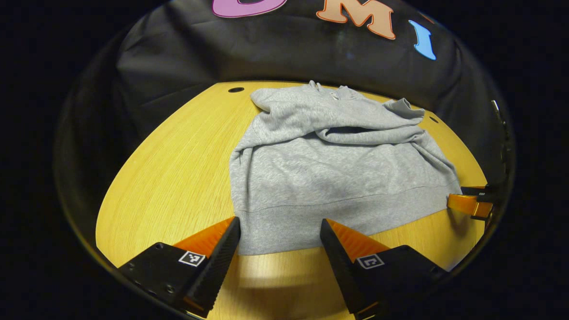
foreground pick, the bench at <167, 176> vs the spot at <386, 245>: spot at <386, 245>
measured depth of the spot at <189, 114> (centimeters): 31.3
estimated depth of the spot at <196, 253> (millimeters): 66
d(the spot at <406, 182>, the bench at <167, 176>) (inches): 14.1
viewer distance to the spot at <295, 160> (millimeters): 204
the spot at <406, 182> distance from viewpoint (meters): 0.177
